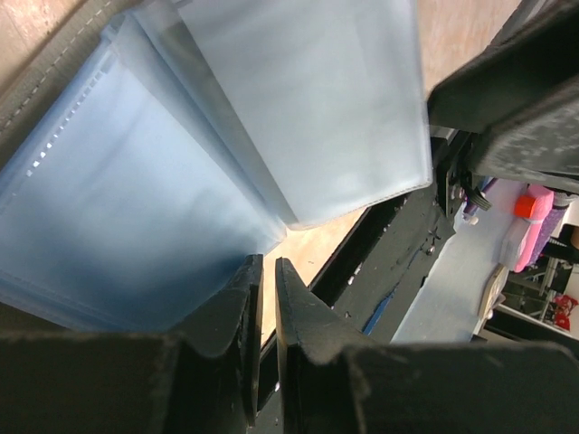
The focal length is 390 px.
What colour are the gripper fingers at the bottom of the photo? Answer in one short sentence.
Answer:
The gripper fingers are black.
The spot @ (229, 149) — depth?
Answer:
0.120 meters
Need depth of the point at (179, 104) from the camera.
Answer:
0.102 meters
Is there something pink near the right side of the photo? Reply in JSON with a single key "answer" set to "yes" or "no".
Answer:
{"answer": "yes"}
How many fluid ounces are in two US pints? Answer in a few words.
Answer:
32 US fluid ounces.
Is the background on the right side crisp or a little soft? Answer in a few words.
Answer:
A little soft.
